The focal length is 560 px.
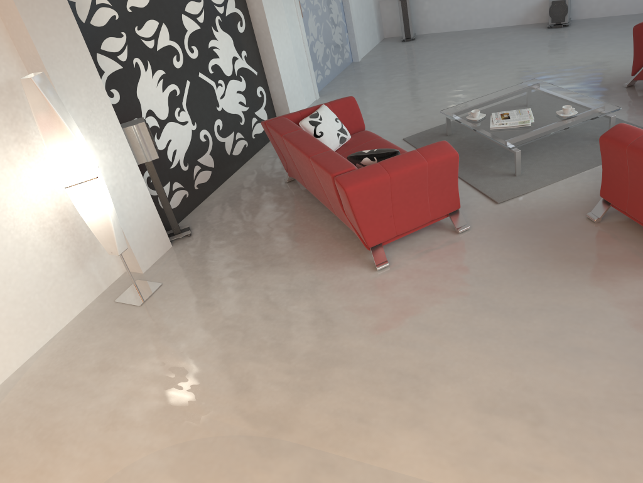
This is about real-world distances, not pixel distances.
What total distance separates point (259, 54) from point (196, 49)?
107 centimetres

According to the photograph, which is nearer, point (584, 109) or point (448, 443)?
point (448, 443)

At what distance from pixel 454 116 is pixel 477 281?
7.20ft

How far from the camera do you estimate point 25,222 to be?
3937 millimetres

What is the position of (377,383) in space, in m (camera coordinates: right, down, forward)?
(0.32, 0.81, 3.17)

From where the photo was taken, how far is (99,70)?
4383 millimetres

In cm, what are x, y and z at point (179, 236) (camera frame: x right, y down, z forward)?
(-128, -4, 501)

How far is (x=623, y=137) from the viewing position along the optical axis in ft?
11.7

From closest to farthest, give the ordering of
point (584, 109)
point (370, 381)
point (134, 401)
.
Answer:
1. point (370, 381)
2. point (134, 401)
3. point (584, 109)

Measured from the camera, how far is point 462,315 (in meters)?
3.48

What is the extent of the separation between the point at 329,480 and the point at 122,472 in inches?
45.9

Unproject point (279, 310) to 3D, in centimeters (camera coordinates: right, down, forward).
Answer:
(-29, 49, 390)

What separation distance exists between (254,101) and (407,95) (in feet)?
6.34

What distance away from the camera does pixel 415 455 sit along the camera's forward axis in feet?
8.99

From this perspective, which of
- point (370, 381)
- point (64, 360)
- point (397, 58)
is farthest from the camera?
point (397, 58)

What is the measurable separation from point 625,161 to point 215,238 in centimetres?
323

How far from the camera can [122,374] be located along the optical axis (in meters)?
3.69

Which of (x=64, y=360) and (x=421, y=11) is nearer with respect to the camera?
(x=64, y=360)

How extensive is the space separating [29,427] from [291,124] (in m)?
2.98

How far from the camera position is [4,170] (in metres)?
3.77

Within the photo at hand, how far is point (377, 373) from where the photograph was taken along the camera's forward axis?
3235 millimetres

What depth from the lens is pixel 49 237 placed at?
4113mm

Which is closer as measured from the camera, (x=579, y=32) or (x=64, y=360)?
(x=64, y=360)
